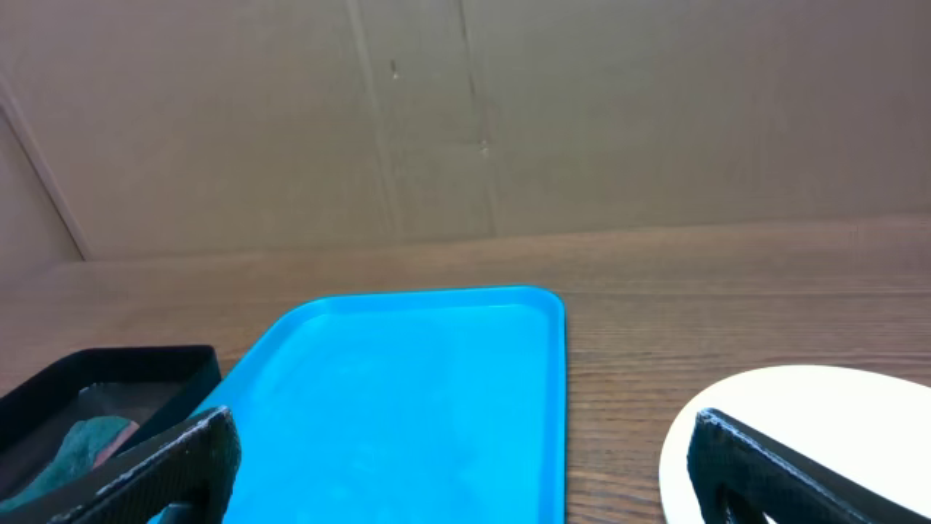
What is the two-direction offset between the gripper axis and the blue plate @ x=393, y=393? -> Left 5.7 centimeters, down 18.7 centimeters
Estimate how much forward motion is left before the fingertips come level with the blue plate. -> Approximately 23.2 centimeters
